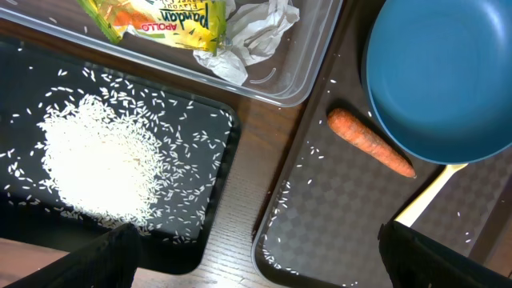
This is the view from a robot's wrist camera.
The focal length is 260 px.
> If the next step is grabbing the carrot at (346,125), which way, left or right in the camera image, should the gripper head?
Right.
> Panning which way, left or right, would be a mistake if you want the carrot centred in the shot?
Left.
